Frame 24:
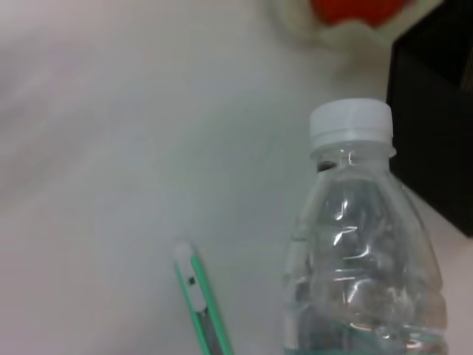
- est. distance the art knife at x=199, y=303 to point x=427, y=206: 15.3cm
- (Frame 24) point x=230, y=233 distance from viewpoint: 30.0cm
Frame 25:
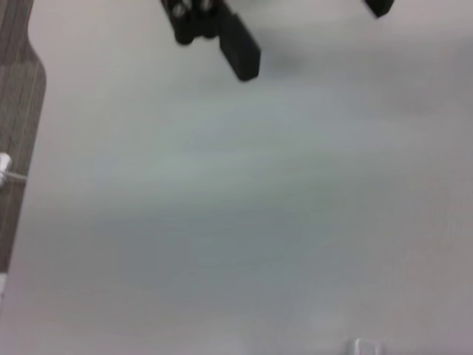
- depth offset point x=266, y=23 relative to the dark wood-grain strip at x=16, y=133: -97.3cm
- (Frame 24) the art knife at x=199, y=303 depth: 27.5cm
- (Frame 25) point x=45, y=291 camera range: 23.4cm
